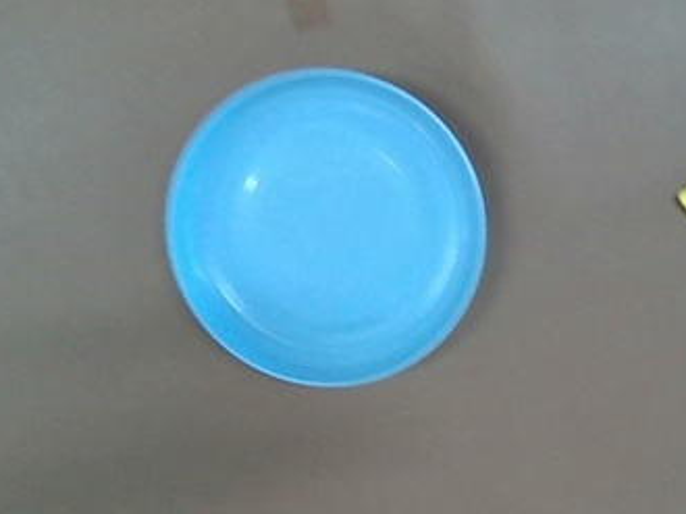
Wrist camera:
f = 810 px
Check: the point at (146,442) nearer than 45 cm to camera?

No.

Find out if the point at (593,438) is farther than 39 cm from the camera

Yes.

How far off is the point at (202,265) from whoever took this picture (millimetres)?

~525 mm.

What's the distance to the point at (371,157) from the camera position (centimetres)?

~51.3 cm.

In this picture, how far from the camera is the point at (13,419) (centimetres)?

~57.0 cm.

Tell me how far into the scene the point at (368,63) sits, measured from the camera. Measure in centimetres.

~51.0 cm.

